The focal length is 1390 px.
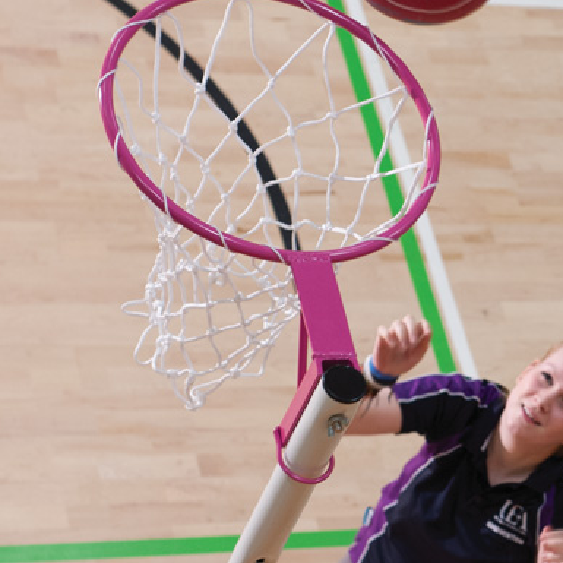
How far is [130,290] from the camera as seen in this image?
16.2 feet

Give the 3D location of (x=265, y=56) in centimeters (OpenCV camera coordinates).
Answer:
(-6, -92, 572)

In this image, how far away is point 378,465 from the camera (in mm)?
4752

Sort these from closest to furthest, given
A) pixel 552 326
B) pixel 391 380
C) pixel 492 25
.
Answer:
pixel 391 380, pixel 552 326, pixel 492 25

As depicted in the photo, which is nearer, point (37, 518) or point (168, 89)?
point (37, 518)

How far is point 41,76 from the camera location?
5.41 meters

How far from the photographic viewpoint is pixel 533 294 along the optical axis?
532cm

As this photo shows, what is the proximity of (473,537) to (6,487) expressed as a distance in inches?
67.4

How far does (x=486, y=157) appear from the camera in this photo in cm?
570

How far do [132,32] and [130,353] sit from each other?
6.55 ft

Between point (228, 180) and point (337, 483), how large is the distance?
49.3 inches

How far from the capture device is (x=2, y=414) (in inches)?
179

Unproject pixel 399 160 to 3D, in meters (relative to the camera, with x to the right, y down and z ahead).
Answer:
(0.48, -0.49, 5.60)

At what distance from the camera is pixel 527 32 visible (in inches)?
244

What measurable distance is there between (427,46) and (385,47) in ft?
9.88

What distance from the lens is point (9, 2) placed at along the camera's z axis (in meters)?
5.61

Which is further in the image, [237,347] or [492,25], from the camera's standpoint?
[492,25]

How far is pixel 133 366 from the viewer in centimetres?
476

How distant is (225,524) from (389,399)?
1.42m

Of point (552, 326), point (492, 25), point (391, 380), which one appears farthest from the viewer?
point (492, 25)

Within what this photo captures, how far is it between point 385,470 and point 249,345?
4.92 feet

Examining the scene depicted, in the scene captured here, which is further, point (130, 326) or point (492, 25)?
point (492, 25)

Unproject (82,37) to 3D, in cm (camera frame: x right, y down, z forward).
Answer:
(-79, -97, 557)
